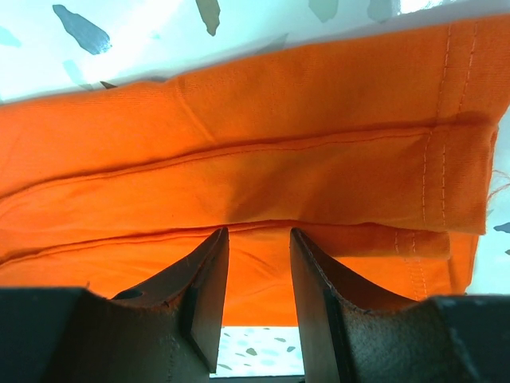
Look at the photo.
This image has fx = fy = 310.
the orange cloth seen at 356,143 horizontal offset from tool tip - 37mm right.
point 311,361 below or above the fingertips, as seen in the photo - Below.
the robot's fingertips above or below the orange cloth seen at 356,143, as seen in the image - Below.
